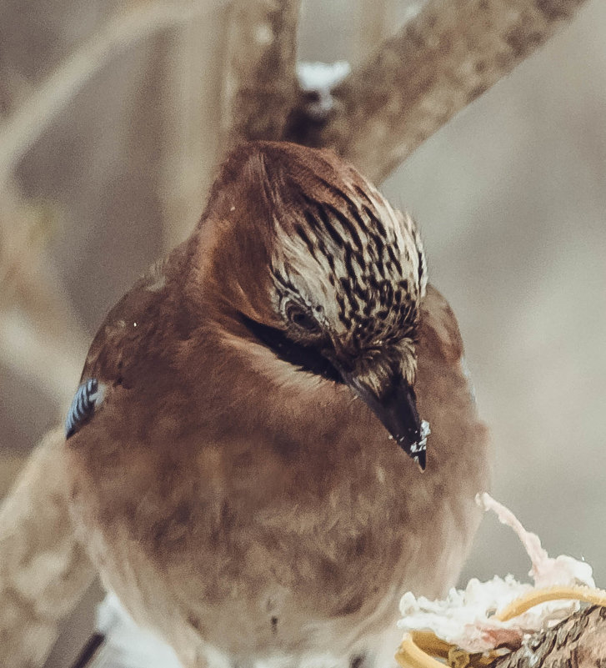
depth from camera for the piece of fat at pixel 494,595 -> Its depth is about 23.8 cm.
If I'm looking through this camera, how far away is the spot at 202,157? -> It's about 24.8 cm away.
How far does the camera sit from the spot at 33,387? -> I'd say 25.6 cm.
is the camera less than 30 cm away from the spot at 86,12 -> Yes.
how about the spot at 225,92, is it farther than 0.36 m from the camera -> No.
